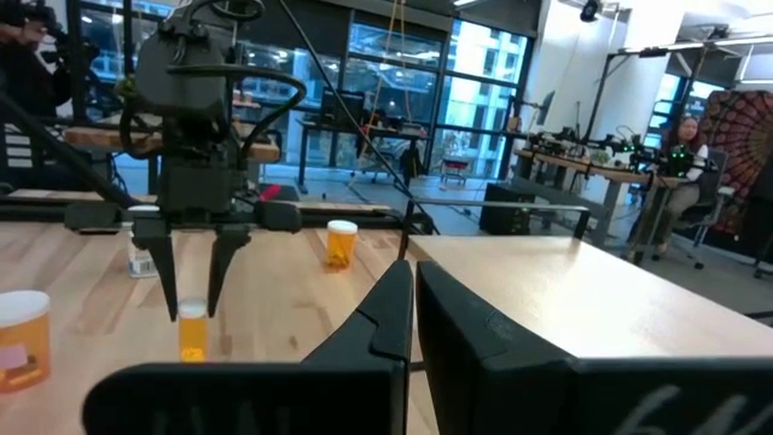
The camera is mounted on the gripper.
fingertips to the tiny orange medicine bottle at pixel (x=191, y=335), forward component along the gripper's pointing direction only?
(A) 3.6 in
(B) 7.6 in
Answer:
(B) 7.6 in
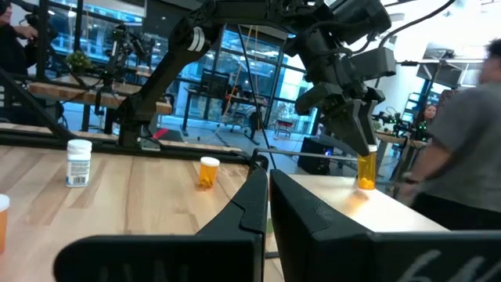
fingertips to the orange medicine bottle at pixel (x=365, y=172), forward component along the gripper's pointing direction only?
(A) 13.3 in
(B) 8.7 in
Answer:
(B) 8.7 in
